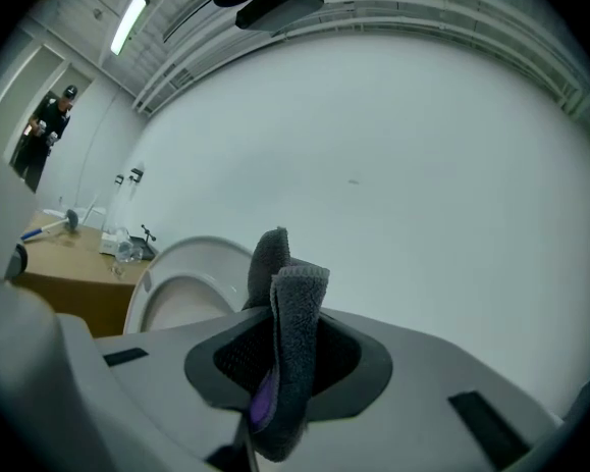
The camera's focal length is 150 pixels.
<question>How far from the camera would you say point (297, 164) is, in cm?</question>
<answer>42.7 cm</answer>
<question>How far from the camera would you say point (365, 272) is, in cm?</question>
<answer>30.1 cm</answer>
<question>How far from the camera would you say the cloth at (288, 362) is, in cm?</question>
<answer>8.9 cm</answer>
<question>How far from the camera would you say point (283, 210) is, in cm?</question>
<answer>39.5 cm</answer>
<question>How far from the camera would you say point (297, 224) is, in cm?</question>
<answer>37.4 cm</answer>
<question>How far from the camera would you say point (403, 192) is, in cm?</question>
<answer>31.7 cm</answer>
